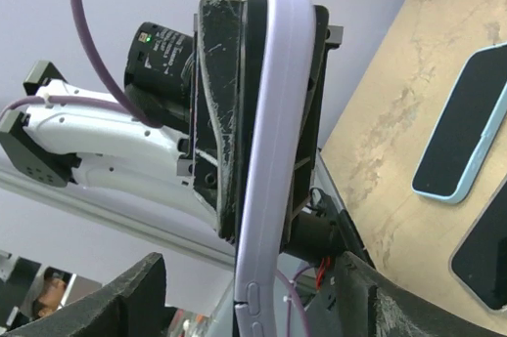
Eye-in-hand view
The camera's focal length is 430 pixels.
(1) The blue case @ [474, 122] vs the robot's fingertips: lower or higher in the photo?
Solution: higher
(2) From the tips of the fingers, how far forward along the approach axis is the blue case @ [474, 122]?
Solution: 21.8cm
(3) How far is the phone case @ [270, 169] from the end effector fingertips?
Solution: 4.4cm
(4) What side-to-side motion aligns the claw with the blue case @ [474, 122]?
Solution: 19.6cm to the right
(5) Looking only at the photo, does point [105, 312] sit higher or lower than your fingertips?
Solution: lower
